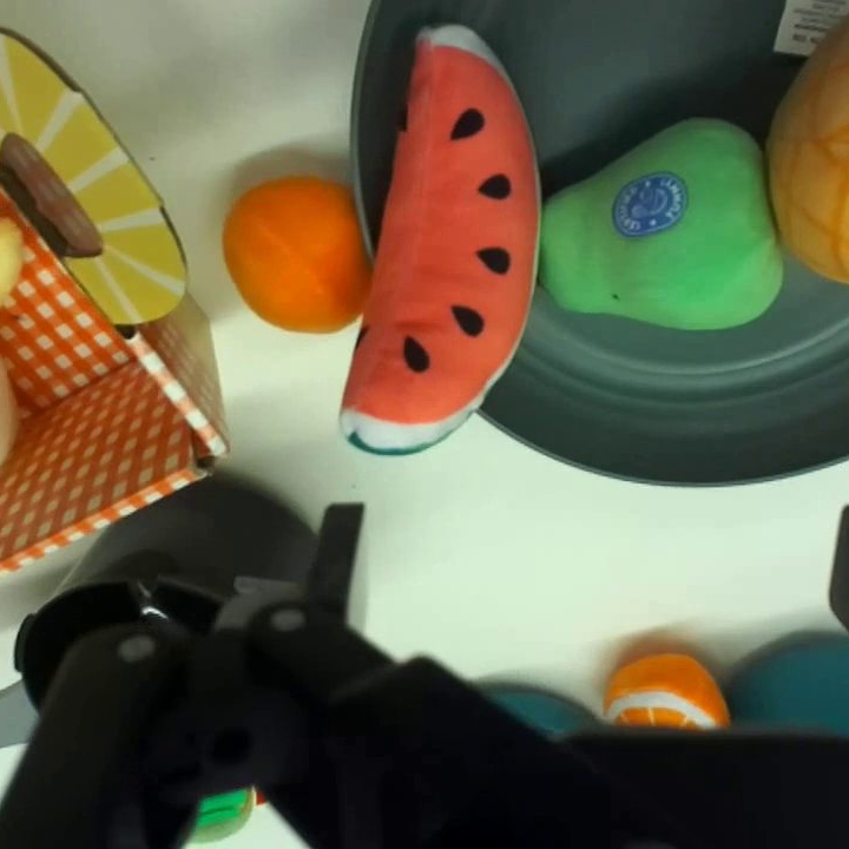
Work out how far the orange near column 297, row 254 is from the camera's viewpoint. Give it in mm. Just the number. 293
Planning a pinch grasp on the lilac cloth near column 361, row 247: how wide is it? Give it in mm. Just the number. Not found.
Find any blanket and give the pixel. No blanket visible.
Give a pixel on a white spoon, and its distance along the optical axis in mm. White spoon not visible.
